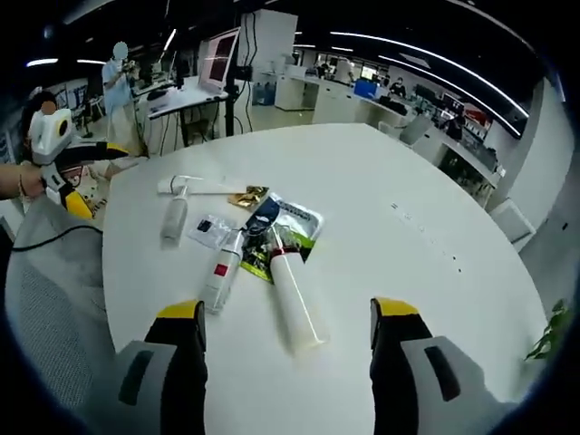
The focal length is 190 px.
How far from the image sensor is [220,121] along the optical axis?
1870 millimetres

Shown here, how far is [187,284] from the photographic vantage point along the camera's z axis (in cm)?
23.0

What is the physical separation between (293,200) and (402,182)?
1.224 ft

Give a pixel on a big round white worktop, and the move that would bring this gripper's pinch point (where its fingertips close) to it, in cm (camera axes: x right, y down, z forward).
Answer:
(426, 217), offset (34.6, -5.5, 27.1)

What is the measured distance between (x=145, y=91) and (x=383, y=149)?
5.247 feet

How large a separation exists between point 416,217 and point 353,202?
17.4 cm

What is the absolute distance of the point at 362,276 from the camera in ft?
0.891

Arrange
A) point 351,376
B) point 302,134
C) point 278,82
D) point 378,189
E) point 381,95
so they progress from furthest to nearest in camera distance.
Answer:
point 278,82 → point 381,95 → point 302,134 → point 378,189 → point 351,376

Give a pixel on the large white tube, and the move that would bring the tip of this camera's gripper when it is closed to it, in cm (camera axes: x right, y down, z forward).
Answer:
[293,300], offset (-0.5, 3.9, 7.7)

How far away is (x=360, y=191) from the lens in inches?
16.91

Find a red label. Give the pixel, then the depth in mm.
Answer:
(220, 272), 220 mm

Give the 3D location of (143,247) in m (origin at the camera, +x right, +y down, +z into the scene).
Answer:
(-0.241, 0.051, 0.253)

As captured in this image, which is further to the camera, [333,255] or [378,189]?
[378,189]

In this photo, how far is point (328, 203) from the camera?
384 mm

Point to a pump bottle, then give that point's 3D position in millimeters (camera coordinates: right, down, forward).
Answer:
(175, 217), at (-180, 0, 271)

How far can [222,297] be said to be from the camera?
0.204 metres

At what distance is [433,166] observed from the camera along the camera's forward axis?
2.283 feet

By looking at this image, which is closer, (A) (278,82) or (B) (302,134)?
(B) (302,134)

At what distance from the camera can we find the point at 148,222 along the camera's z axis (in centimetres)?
29.0

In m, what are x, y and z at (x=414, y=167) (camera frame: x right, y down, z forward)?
(0.499, -0.199, 0.615)

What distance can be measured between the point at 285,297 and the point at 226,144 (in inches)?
18.89
